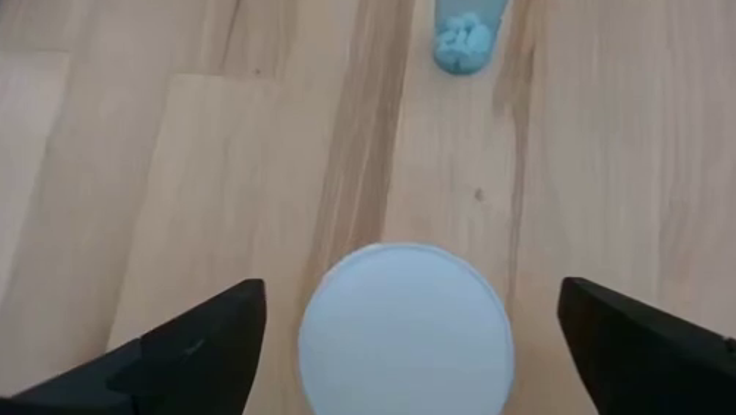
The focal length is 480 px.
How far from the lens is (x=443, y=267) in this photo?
0.328ft

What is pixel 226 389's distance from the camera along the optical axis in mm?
83

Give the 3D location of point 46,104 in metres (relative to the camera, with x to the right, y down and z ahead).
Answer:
(-0.133, -0.042, 0.194)

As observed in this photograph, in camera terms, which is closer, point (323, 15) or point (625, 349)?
point (625, 349)

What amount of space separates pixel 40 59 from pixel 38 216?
0.069 meters

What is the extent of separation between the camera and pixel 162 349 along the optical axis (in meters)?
0.070

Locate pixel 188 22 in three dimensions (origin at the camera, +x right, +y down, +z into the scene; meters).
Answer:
(-0.074, -0.077, 0.196)

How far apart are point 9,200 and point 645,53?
0.824 feet

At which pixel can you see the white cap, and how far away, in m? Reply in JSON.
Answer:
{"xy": [405, 352], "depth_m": 0.096}

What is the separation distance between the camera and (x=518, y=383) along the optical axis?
154 mm

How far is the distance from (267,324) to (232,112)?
8.3 centimetres

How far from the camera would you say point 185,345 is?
0.071 m

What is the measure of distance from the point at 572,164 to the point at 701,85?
0.055m

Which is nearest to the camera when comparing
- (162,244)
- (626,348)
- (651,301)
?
(626,348)

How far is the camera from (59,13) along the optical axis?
8.01 inches

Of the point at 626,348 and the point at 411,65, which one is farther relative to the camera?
the point at 411,65

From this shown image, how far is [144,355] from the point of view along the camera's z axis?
67 millimetres

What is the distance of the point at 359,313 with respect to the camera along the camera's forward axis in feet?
0.322
